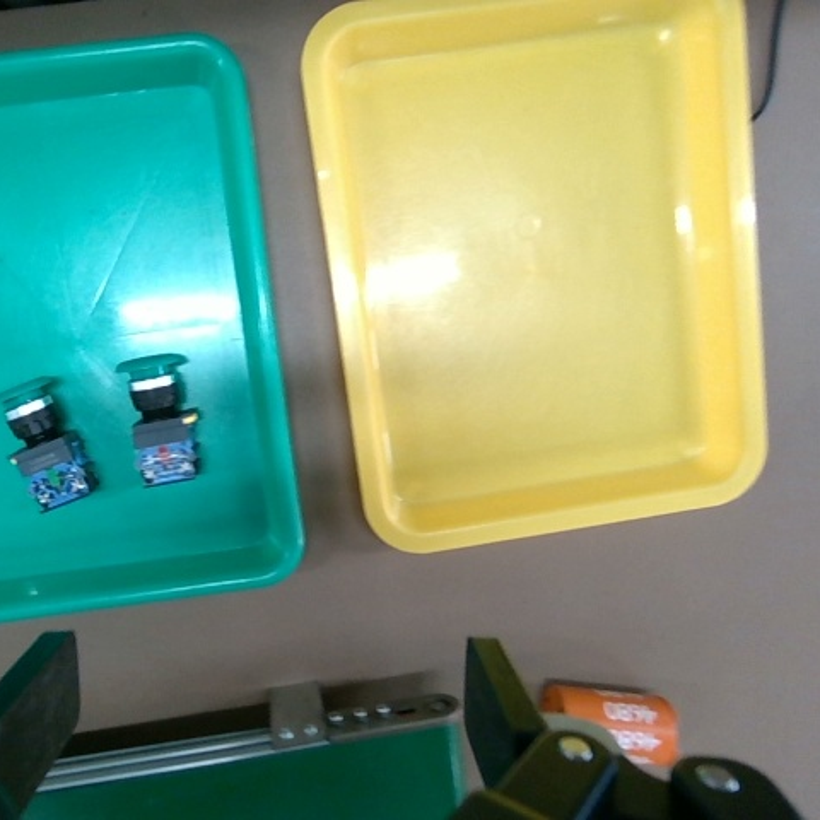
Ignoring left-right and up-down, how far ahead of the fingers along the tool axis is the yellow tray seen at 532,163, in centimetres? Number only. 27.9
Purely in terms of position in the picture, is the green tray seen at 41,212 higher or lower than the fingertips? higher
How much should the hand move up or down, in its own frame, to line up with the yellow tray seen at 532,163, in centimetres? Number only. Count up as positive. 18.8
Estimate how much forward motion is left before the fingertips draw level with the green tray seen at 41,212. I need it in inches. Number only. 10.5
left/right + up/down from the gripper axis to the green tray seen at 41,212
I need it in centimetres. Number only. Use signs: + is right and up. (-16.1, 15.5)
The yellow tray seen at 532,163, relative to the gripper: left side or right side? right
